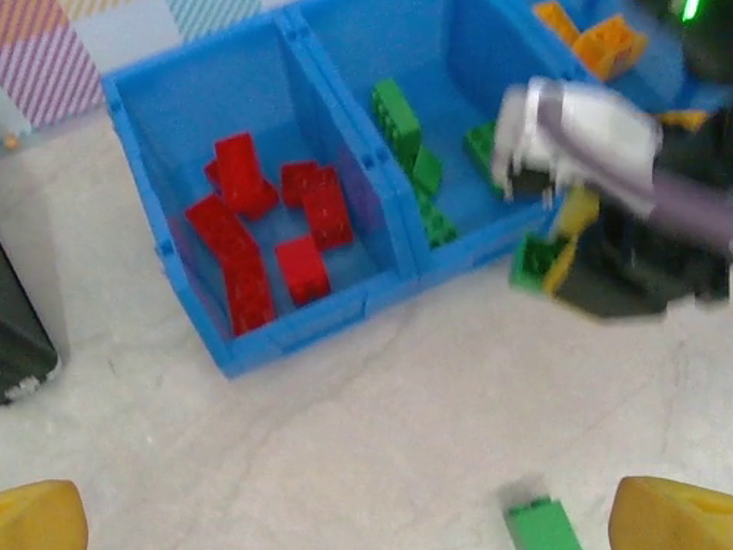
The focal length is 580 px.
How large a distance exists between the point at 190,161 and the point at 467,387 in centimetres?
31.0

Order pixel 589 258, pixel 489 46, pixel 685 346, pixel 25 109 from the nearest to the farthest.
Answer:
1. pixel 589 258
2. pixel 685 346
3. pixel 489 46
4. pixel 25 109

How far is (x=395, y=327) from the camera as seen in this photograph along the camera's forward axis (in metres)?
0.45

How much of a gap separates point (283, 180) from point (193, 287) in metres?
0.16

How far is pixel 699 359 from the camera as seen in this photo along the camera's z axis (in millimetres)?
427

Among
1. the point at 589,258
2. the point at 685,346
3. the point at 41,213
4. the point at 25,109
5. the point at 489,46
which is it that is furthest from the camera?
the point at 25,109

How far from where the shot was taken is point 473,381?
0.43m

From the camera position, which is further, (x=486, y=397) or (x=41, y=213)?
(x=41, y=213)

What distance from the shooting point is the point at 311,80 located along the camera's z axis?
419 mm

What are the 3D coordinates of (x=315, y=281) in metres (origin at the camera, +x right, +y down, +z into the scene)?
(-0.038, 0.005, 0.435)

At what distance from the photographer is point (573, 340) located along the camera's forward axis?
1.437 ft

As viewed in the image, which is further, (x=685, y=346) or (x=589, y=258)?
(x=685, y=346)

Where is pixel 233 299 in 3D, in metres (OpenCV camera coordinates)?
(-0.102, 0.019, 0.439)

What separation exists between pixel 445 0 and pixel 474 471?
38.7 centimetres

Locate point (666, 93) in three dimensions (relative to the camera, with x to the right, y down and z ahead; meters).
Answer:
(0.266, -0.161, 0.527)

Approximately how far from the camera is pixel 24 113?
0.57m

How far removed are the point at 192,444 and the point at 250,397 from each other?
0.05 metres

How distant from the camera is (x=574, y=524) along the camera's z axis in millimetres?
381

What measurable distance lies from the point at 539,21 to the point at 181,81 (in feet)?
0.91

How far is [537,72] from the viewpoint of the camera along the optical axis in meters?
0.43

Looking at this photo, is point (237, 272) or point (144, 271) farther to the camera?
point (144, 271)

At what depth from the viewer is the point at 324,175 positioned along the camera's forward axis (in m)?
0.46

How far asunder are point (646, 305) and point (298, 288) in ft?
0.77
